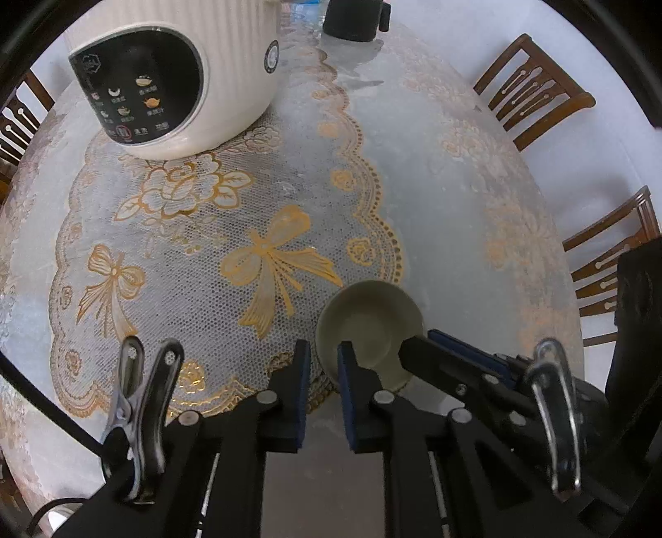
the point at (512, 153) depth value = 0.238 m
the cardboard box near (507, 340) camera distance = no cardboard box in this image
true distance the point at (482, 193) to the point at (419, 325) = 0.170 m
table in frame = yes
